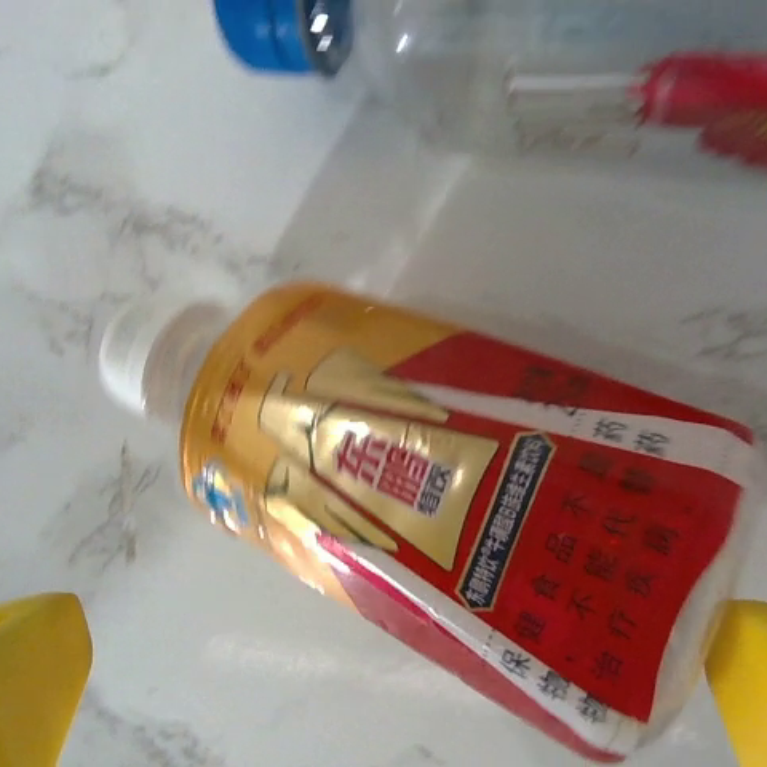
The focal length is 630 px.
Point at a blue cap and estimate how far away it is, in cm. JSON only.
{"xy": [275, 32], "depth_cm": 13.5}
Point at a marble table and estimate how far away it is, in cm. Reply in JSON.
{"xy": [13, 320], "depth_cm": 19.9}
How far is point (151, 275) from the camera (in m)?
0.184
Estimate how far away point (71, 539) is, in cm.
19.1
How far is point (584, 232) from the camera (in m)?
0.150
